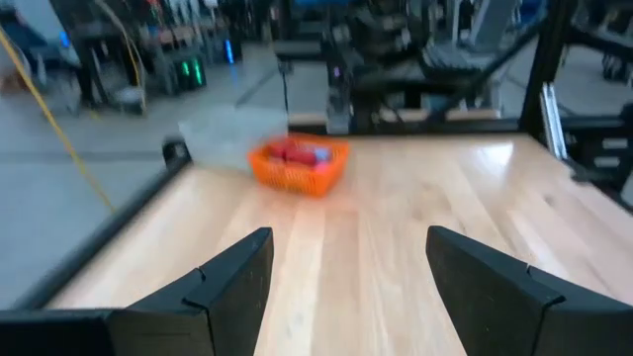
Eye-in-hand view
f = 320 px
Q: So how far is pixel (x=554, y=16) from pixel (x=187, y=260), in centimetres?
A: It's about 73.5 centimetres.
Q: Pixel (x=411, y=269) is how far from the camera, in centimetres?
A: Depth: 37.5 centimetres.
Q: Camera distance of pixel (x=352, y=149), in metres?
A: Looks like 0.679 metres.
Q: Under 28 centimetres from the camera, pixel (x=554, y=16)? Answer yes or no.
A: No
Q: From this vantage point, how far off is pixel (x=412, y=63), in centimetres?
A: The depth is 101.3 centimetres.
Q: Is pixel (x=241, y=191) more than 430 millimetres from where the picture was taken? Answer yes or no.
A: Yes
